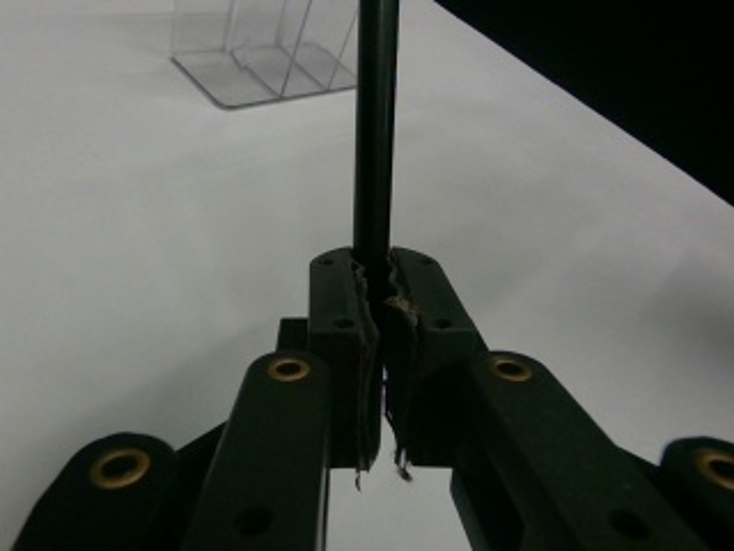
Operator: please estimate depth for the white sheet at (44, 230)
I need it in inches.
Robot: 7.0 inches
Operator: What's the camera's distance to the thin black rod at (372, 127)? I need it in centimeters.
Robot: 8.5 centimeters
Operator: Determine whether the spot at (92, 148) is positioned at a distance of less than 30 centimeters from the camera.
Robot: Yes
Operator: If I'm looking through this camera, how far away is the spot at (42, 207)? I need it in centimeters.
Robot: 18.5 centimeters
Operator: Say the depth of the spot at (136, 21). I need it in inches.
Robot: 11.8 inches
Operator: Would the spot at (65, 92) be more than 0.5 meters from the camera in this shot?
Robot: No
